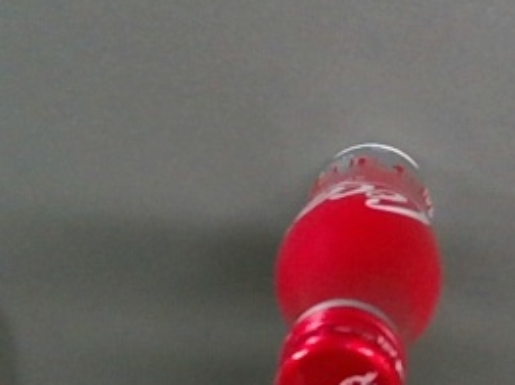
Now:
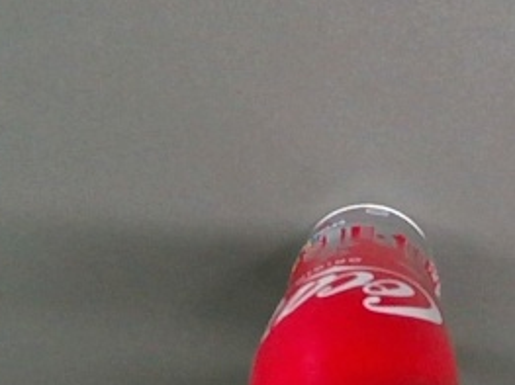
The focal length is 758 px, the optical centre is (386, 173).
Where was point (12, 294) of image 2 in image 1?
[70, 219]
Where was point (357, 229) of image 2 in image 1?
[363, 160]
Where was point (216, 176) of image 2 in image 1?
[244, 119]
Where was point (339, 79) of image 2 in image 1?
[349, 36]
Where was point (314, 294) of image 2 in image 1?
[326, 198]
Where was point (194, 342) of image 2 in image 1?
[224, 262]
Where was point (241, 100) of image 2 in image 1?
[266, 54]
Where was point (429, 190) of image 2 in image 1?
[426, 132]
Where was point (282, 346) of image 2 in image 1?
[303, 230]
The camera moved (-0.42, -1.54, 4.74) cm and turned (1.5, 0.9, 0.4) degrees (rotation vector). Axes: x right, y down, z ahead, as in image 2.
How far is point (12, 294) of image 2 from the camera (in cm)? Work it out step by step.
Match in image 1: (70, 219)
Lens distortion: small
Corrected for the turn = (70, 219) rotated by (-1.5, -0.9, -0.4) degrees = (56, 242)
Parallax in y = 242 - 294 = -52 px
Pixels from centre = 242 - 173 = 69 px
Depth = (focal length * move down - pixels from centre * move ahead) / parallax = (758 * (-1.54) - 69 * 4.74) / (-52) = (-1167.32 - 327.06) / (-52) = -1494.38 / (-52) = 28.7 cm
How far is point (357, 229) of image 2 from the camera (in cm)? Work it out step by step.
Match in image 1: (363, 160)
Lens distortion: small
Corrected for the turn = (363, 160) rotated by (-1.5, -0.9, -0.4) degrees = (351, 180)
Parallax in y = 180 - 229 = -49 px
Pixels from centre = 180 - 173 = 7 px
Depth = (focal length * move down - pixels from centre * move ahead) / parallax = (758 * (-1.54) - 7 * 4.74) / (-49) = (-1167.32 - 33.18) / (-49) = -1200.5 / (-49) = 24.5 cm
